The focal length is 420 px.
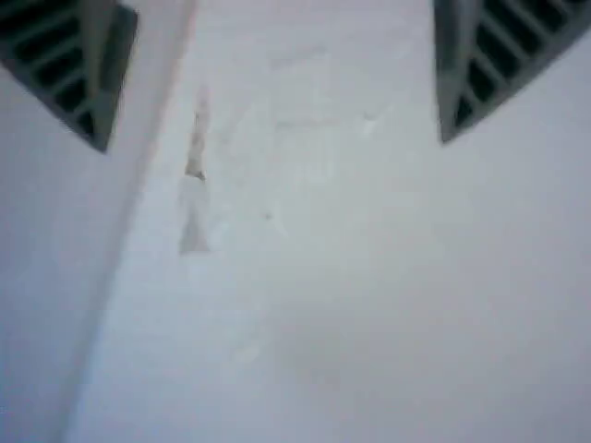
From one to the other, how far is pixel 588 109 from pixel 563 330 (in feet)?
0.296

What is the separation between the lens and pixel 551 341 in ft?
0.581

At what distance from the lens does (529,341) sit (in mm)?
177

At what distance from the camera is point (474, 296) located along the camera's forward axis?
173 millimetres

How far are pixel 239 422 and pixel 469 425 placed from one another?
0.330ft

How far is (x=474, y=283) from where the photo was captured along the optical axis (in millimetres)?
172

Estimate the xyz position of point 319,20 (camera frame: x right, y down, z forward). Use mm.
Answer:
(13, -71, 154)

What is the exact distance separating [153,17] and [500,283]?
0.551 feet

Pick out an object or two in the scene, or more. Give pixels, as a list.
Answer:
- white sheet [323,305]

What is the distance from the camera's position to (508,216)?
166 millimetres

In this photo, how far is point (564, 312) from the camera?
0.174 meters

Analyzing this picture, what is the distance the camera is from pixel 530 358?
0.178 meters

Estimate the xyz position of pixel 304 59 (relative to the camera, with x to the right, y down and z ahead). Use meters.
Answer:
(0.007, -0.059, 0.157)

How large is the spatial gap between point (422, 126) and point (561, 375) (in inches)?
4.88

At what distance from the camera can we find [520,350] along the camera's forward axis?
178 mm
